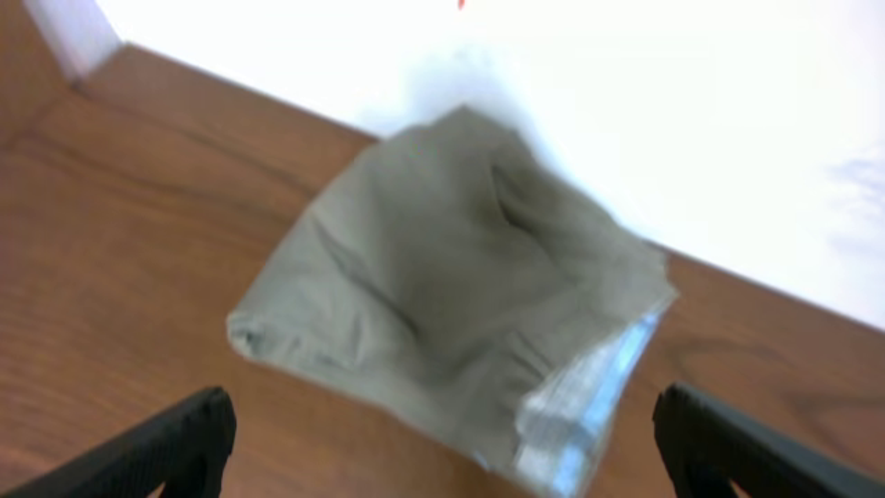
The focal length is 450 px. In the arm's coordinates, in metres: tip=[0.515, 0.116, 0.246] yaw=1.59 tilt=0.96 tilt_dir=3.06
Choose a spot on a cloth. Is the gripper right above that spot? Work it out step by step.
Cloth: at (452, 278)
Spot straight below the gripper: (392, 466)
Error right in the image: about 0.038 m
Error up in the image: about 0.130 m
Image right, in the arm's axes = (cos(yaw), sin(yaw)) = (cos(1.59), sin(1.59)) = (-0.019, 1.000)
Image up, in the arm's axes = (-sin(yaw), cos(yaw)) = (-1.000, -0.019)
Move = error right * image right + error up * image up = 0.038 * (-0.019, 1.000) + 0.130 * (-1.000, -0.019) = (-0.131, 0.036) m
Goal = tip + move = (0.515, 0.116) + (-0.131, 0.036) = (0.384, 0.152) m
Distance to move = sqrt((-0.131)^2 + 0.036^2) = 0.136 m
Lined up (within 0.02 m)? 0.136 >= 0.02, so no
